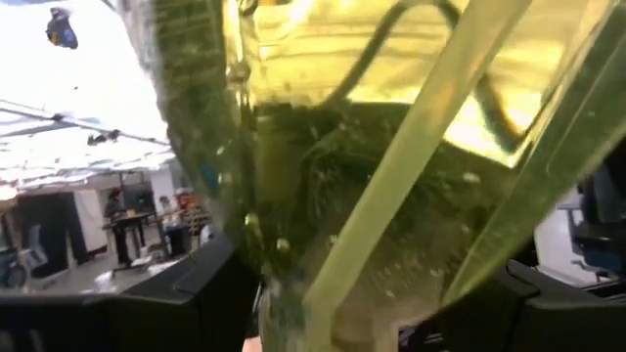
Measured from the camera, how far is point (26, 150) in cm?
321.1

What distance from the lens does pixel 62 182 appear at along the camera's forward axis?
133.13 inches

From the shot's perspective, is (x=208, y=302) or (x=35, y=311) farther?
(x=208, y=302)

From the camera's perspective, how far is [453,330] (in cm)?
8.1

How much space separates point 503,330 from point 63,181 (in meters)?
4.327

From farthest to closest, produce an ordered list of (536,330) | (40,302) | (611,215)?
(611,215) → (536,330) → (40,302)

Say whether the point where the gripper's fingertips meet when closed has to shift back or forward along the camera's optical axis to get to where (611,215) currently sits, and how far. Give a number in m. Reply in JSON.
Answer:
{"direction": "forward", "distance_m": 0.538}

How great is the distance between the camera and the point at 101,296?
0.114 ft

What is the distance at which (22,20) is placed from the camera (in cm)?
237.1

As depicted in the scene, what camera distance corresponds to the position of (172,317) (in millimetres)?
47

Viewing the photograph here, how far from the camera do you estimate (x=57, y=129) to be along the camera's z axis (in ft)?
10.936

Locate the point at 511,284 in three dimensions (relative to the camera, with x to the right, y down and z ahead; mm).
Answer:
(40, 21, 64)

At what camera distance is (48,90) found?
2.882 meters

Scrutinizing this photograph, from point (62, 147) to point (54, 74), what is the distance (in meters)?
0.873

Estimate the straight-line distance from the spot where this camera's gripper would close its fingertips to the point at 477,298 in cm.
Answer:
4.7

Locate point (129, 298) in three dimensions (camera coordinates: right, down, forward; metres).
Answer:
(-0.023, 0.015, 0.038)

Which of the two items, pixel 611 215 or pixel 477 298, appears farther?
pixel 611 215

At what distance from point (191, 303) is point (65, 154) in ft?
13.844

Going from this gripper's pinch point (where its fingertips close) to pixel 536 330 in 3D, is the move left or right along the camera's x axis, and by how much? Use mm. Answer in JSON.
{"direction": "right", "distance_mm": 29}

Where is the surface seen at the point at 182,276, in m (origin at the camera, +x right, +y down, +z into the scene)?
(-0.027, 0.020, 0.064)

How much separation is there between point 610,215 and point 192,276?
0.870 meters

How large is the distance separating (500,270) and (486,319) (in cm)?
1.1

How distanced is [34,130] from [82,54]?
1155mm

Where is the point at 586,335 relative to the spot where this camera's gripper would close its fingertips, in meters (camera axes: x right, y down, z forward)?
(0.031, 0.005, -0.062)

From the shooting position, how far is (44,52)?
2615 mm

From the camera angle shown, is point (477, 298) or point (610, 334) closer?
point (610, 334)

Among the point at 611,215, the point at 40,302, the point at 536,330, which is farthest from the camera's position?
the point at 611,215
